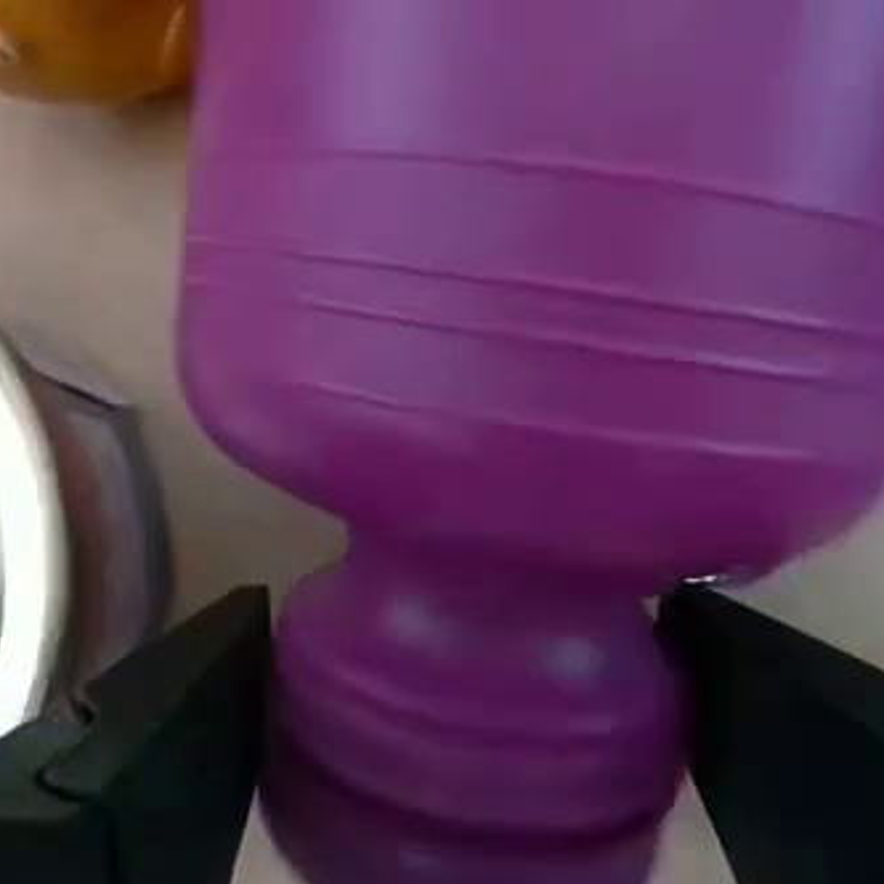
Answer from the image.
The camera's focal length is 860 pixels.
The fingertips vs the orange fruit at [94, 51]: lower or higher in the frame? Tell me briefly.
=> The fingertips are lower in the frame.
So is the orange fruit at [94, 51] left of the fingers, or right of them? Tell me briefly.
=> The orange fruit at [94, 51]? left.
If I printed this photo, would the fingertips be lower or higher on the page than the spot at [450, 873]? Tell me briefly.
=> In the photo, the fingertips appear higher than the spot at [450, 873].
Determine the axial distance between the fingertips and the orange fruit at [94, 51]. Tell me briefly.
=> Looks like 3.7 cm.
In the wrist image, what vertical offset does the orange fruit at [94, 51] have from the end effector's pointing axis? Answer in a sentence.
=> Shift 6.9 cm up to line up.
